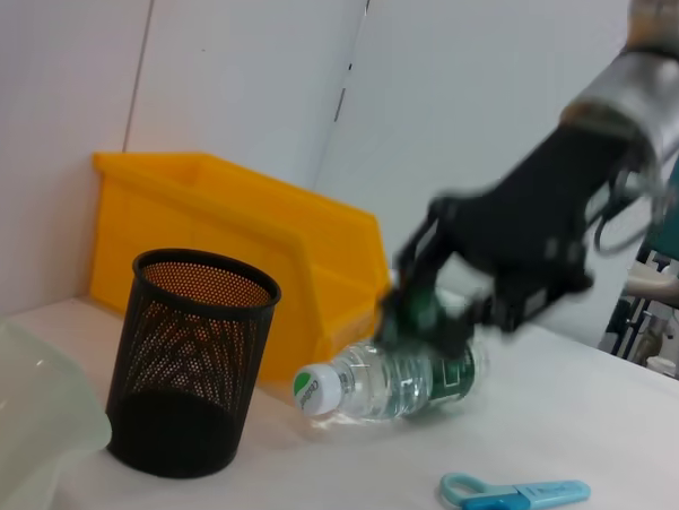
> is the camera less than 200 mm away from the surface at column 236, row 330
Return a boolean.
False
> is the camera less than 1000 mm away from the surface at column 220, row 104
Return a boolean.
True
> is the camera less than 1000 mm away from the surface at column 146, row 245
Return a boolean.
True
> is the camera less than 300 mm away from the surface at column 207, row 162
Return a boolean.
False
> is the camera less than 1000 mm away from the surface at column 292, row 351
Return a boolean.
True
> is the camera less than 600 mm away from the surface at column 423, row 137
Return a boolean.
False
